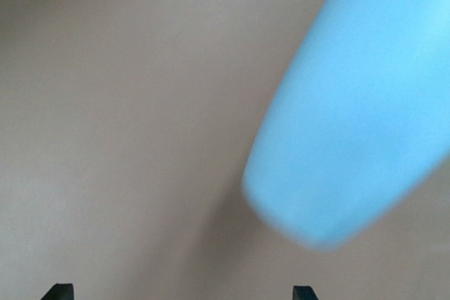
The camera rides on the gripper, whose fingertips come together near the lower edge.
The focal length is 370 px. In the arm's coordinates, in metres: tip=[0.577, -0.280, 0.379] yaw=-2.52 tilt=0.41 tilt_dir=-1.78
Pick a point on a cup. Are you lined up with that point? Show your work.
Cup: at (376, 91)
Where the gripper would land: (119, 245)
Error right in the image ~ 0.091 m
Error up in the image ~ 0.093 m
Image right, in the arm's axes = (cos(yaw), sin(yaw)) = (cos(-2.52), sin(-2.52)) = (-0.813, -0.582)
Image up, in the arm's axes = (-sin(yaw), cos(yaw)) = (0.582, -0.813)
Move = error right * image right + error up * image up = 0.091 * (-0.813, -0.582) + 0.093 * (0.582, -0.813) = (-0.020, -0.129) m
Goal = tip + move = (0.577, -0.280) + (-0.020, -0.129) = (0.557, -0.409) m
Distance to move = sqrt((-0.020)**2 + (-0.129)**2) = 0.131 m
Lined up (within 0.02 m)? 0.131 >= 0.02, so no
